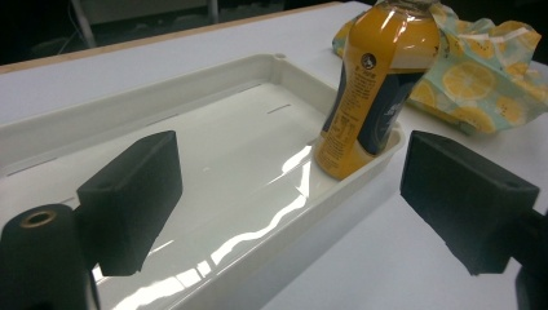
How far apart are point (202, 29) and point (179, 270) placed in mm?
470

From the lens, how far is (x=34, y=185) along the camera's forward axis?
8.76 inches

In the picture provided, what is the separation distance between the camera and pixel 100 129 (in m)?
0.267

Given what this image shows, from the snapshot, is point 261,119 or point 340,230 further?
point 261,119

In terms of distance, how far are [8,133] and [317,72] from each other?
347mm

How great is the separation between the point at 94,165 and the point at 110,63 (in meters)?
0.194

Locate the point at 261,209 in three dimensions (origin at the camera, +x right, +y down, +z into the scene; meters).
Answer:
(-0.010, 0.045, 0.229)

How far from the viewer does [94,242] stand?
0.067 m

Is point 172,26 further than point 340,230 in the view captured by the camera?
Yes

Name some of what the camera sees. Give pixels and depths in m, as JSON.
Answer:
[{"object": "bottle", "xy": [371, 91], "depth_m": 0.197}]

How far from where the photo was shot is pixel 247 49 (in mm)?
443

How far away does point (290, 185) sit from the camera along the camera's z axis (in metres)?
0.250

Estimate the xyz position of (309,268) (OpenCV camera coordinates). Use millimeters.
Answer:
(25, 80, 199)

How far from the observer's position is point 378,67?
0.606ft

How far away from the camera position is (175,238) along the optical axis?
0.668 ft

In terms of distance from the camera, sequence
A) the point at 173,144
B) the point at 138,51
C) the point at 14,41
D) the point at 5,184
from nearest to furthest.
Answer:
the point at 173,144, the point at 5,184, the point at 138,51, the point at 14,41

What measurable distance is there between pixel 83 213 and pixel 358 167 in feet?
0.703

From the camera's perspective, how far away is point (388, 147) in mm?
262
